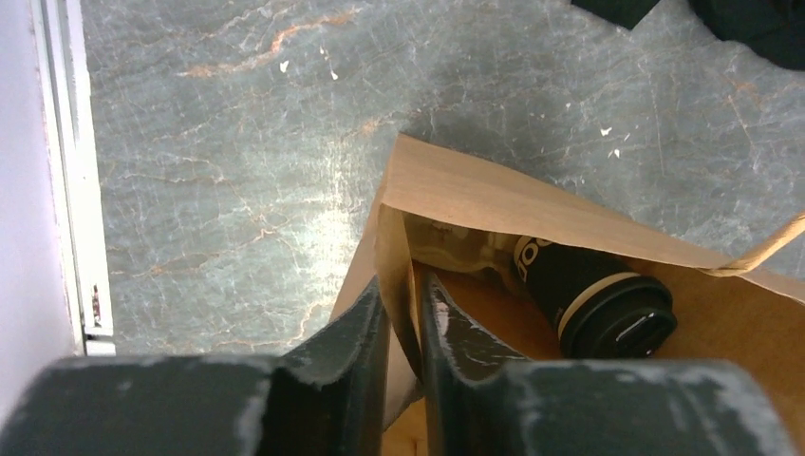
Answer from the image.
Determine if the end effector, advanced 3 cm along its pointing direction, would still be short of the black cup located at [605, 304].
yes
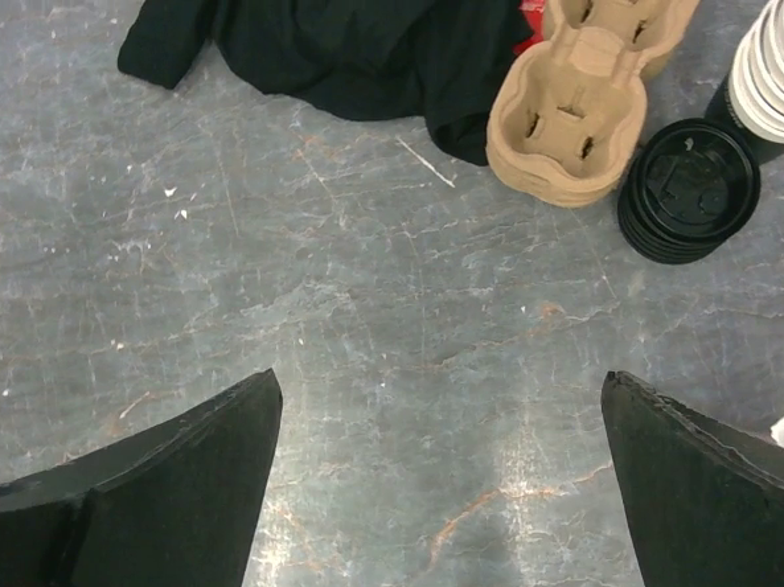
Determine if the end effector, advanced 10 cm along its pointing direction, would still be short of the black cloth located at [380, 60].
yes
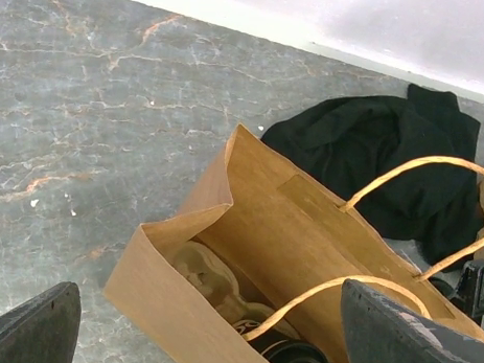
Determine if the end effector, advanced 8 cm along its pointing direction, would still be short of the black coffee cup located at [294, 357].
yes
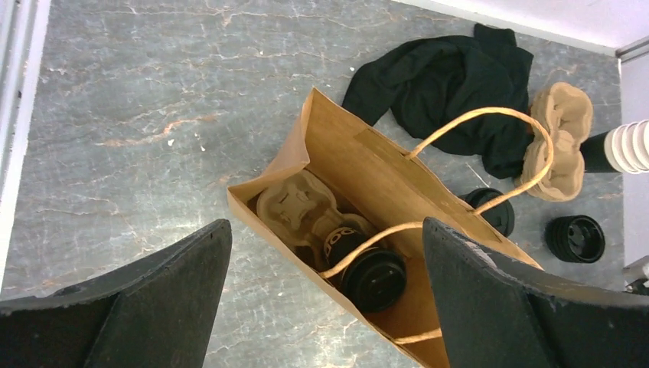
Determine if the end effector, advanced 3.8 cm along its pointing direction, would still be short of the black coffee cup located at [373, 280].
yes
